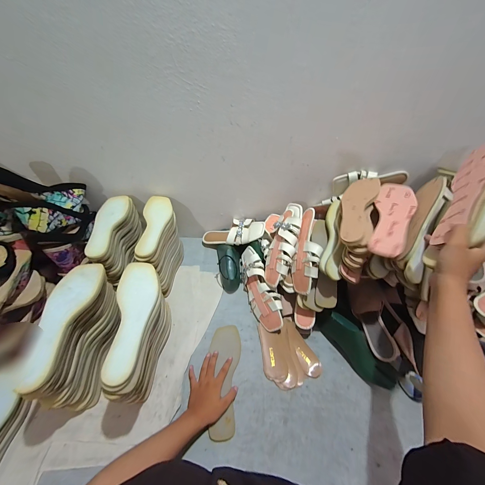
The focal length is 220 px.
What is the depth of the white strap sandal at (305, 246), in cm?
62.6
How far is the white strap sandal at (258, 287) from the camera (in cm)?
70.2
